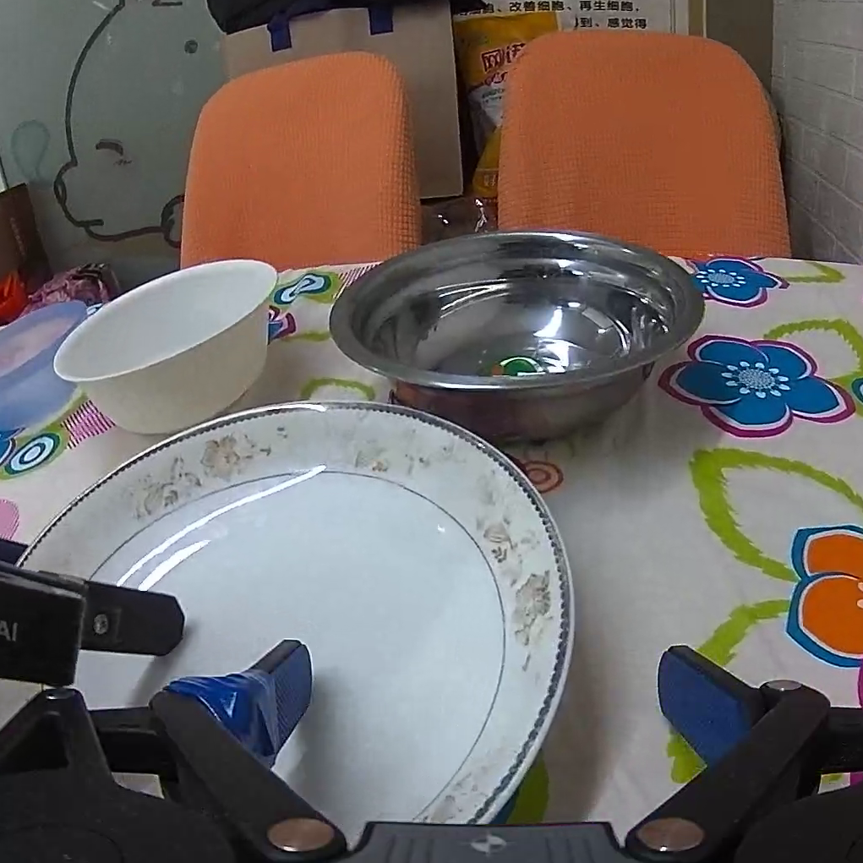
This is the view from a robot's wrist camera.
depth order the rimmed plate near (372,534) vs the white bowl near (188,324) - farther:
white bowl
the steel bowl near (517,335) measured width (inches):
5.0
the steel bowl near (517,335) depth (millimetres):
268
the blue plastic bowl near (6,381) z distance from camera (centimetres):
25.0
